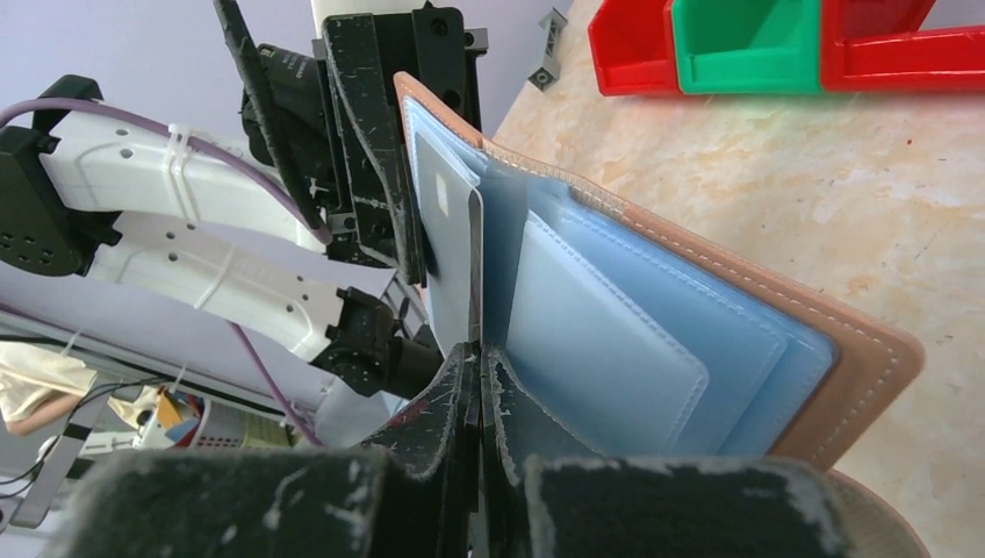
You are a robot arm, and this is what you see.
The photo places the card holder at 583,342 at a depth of 11.5 centimetres.
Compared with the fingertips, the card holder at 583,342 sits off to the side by 2.5 centimetres to the right.
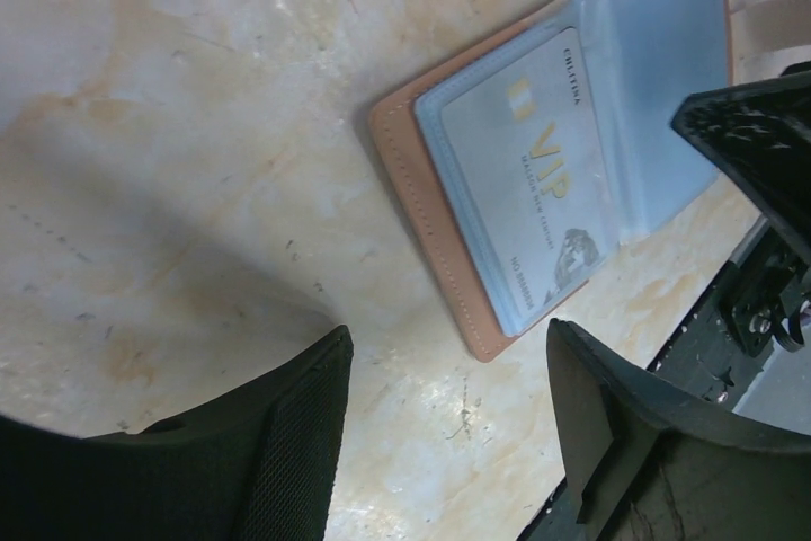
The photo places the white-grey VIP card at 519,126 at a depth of 15.2 centimetres.
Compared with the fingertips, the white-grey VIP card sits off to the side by 2.0 centimetres to the right.
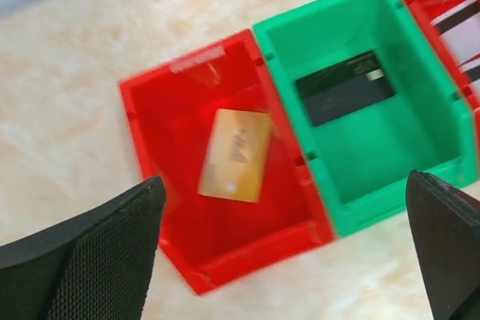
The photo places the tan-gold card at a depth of 37.7 centimetres.
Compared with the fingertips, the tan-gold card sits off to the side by 5.4 centimetres to the left.
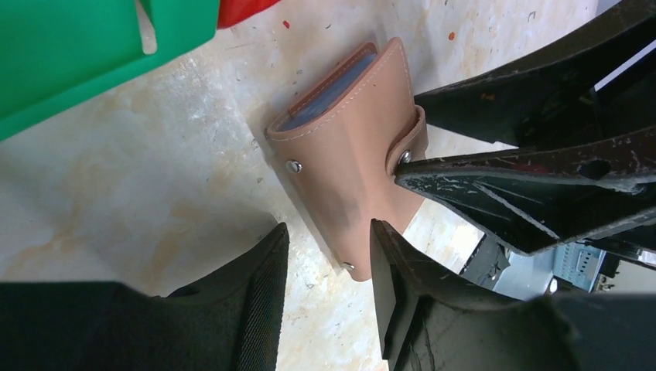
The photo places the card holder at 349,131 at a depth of 13.3 centimetres.
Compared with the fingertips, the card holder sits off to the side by 0.6 centimetres to the right.
